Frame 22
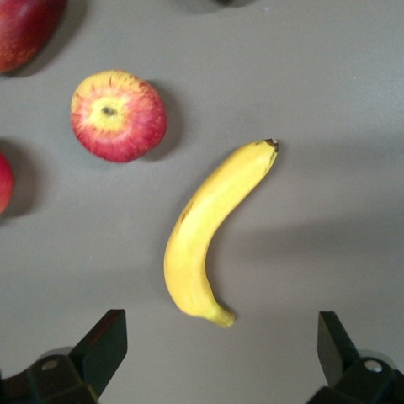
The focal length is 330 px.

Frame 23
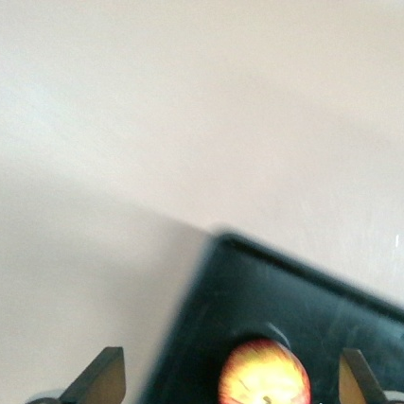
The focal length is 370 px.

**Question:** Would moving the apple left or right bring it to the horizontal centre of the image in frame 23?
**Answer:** left

